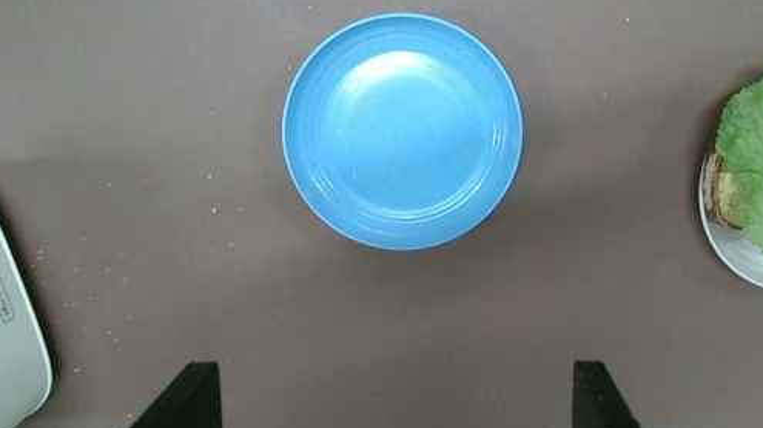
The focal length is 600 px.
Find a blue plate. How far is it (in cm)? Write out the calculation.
Position in the image: (404, 128)
Edges: (317, 47), (486, 216)
Size in pixels = √((486 − 317)² + (216 − 47)²) = 239 px
True size ≈ 19.9 cm
Depth = focal length × true size / size in pixels = 600 × 19.9 / 239 = 50.0 cm
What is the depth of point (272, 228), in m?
0.526
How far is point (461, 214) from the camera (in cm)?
51.6
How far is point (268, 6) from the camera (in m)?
0.495
